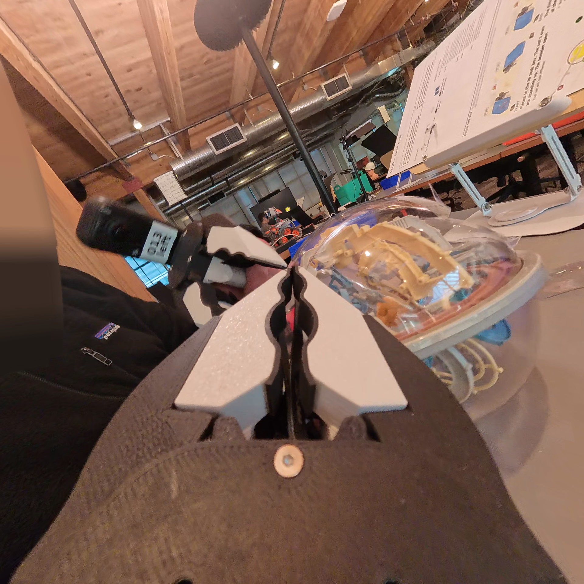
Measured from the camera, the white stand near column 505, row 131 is 0.37 m away.
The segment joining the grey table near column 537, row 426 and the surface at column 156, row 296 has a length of 2.59 m.
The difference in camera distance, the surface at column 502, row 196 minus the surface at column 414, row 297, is 2.10 m.
